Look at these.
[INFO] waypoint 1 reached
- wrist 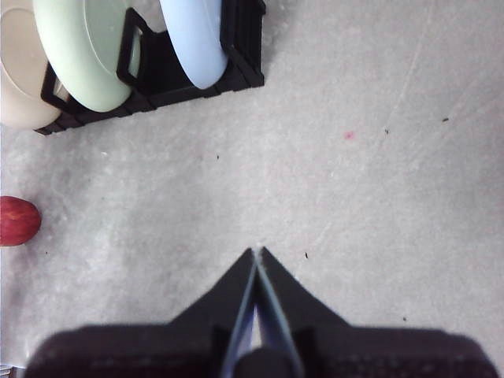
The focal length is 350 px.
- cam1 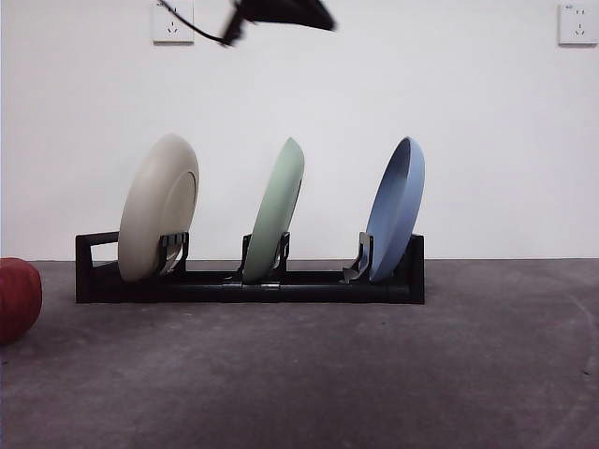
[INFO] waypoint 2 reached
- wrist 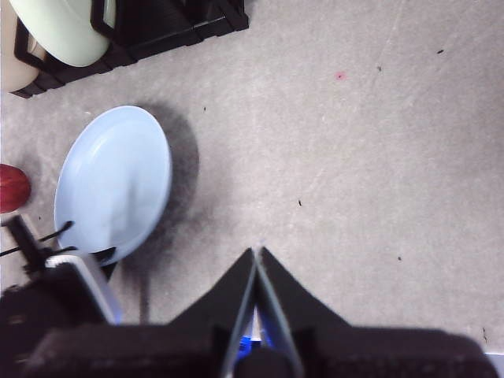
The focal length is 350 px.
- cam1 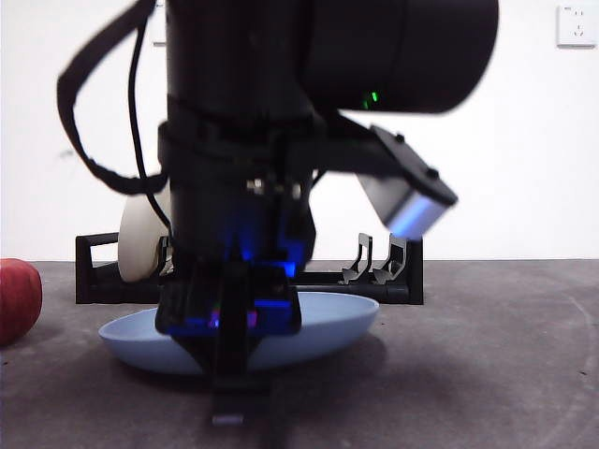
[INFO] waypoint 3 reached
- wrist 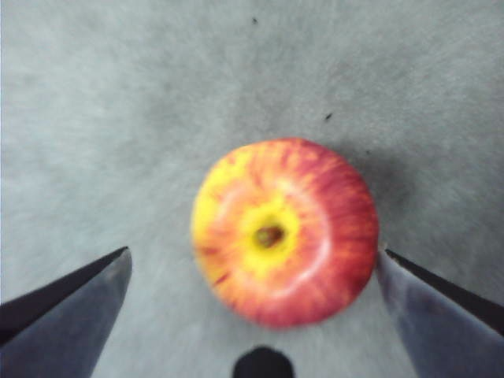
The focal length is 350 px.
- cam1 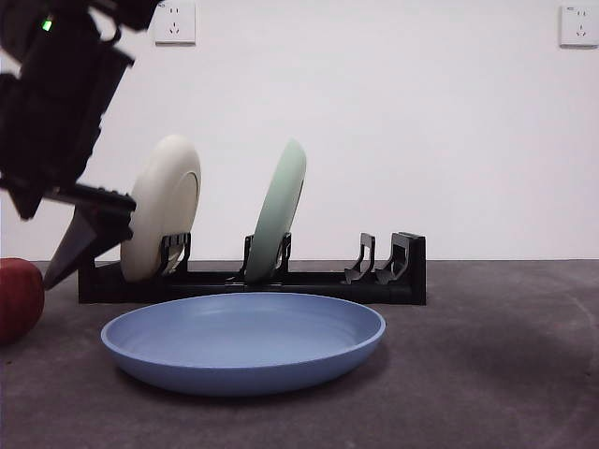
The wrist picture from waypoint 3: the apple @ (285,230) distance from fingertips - 22 mm
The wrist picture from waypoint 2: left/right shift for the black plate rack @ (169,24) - left: 110 mm
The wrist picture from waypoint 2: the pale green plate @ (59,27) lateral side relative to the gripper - left
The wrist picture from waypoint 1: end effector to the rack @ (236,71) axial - 318 mm
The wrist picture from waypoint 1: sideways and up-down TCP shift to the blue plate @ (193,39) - left: 59 mm, up: 81 mm
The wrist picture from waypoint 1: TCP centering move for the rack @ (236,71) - left: 24 mm, up: 49 mm
